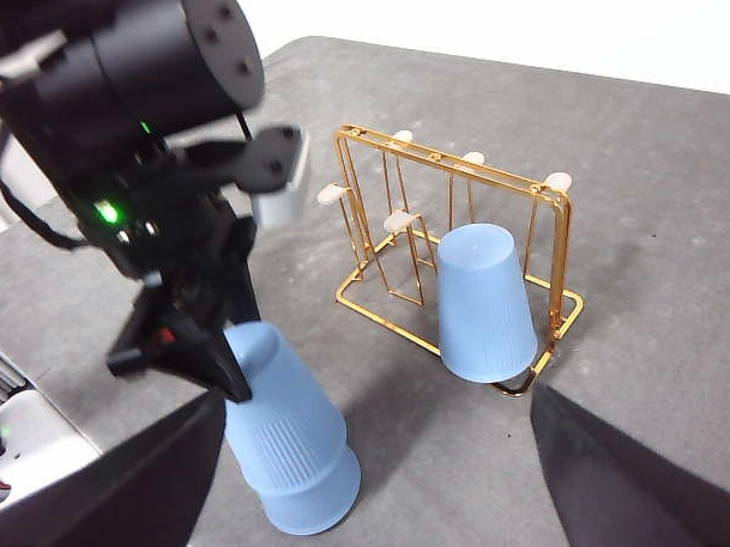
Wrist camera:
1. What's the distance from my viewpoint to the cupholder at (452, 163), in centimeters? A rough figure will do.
43
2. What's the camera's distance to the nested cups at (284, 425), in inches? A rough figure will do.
14
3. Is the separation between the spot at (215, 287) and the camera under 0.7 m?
yes
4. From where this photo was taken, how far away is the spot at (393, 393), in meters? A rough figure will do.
0.49
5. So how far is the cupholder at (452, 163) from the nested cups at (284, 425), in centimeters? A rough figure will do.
24
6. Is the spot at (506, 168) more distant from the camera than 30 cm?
yes
